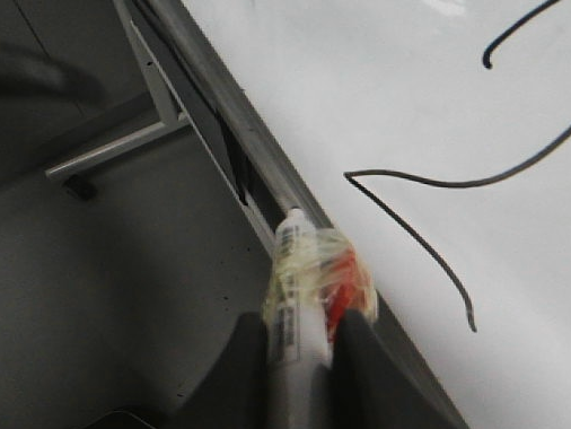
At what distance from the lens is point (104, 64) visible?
1151mm

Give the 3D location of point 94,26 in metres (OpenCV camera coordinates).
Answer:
(-0.361, -0.356, 1.064)

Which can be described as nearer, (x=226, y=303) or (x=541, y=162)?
(x=541, y=162)

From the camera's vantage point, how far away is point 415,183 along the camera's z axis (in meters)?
0.244

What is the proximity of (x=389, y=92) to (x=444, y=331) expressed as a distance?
0.360 feet

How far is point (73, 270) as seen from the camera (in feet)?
4.191

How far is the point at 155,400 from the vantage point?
113.7cm

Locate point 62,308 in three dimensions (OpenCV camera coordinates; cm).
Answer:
(-48.9, 20.7, 124.8)

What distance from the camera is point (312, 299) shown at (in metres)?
0.117

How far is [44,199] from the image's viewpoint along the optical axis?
135.0cm

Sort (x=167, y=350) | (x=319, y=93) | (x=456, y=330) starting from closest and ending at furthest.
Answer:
(x=456, y=330)
(x=319, y=93)
(x=167, y=350)

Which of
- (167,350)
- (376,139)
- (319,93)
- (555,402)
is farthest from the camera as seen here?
(167,350)

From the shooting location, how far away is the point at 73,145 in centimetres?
131.4

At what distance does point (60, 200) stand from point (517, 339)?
4.238 feet

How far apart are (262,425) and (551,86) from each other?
175 mm

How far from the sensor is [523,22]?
21.1 cm

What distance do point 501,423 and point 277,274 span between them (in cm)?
14.5

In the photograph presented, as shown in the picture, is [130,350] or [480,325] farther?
[130,350]

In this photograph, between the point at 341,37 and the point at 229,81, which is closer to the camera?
the point at 341,37

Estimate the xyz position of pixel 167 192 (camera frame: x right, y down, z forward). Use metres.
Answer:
(-0.274, -0.052, 1.300)

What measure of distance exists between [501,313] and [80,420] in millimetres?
1116

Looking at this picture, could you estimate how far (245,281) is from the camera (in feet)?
3.861

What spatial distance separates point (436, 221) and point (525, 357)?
0.210 feet
